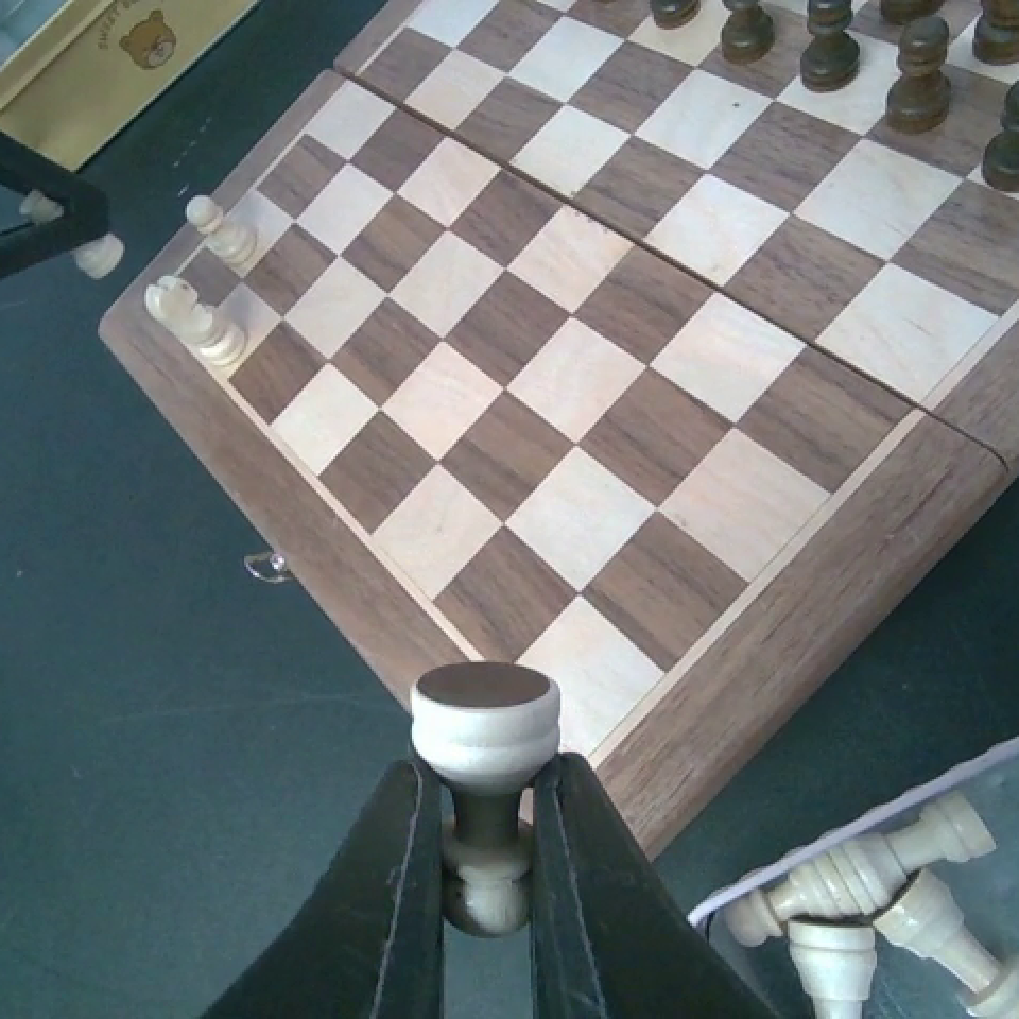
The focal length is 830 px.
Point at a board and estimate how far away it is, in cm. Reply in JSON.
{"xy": [514, 440], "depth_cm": 24.0}
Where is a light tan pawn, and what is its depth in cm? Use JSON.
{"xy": [175, 306], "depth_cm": 27.3}
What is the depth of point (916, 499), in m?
0.191
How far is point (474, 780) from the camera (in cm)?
8.6
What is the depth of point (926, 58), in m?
0.205
